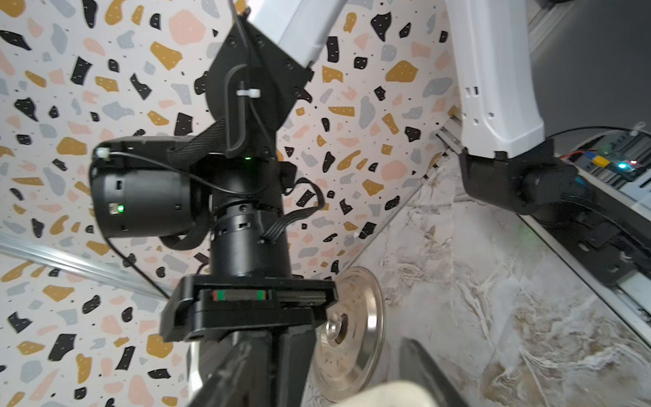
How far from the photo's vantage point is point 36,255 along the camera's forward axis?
69.4cm

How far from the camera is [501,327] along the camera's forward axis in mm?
372

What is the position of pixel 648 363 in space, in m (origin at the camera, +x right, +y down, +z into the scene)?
(0.292, 0.134, 0.256)

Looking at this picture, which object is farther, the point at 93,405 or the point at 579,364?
the point at 93,405

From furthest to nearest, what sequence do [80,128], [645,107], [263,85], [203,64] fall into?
[80,128] → [203,64] → [645,107] → [263,85]

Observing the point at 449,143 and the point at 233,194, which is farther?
the point at 449,143

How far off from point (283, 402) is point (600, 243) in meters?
0.360

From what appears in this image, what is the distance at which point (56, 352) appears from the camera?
2.076ft

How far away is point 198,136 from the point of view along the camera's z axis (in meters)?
0.197

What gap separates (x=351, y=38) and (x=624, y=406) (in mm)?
564

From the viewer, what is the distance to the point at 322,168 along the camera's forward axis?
0.652m

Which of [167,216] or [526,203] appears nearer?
[167,216]

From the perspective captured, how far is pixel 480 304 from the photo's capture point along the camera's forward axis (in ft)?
1.335

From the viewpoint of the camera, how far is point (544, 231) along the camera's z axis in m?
0.367

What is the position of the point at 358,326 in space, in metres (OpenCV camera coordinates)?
(0.068, 0.238, 0.595)

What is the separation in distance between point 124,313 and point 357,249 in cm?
62.8

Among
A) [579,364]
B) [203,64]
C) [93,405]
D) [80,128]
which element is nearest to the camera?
[579,364]

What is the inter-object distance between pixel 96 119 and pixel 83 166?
111 mm

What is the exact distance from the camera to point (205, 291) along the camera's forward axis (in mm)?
148

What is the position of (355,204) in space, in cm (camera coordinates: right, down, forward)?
(7.7, 0.3, 71.8)

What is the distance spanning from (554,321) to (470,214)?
0.623 ft

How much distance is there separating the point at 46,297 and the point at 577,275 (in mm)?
1025

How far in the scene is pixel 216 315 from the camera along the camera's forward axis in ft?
0.474
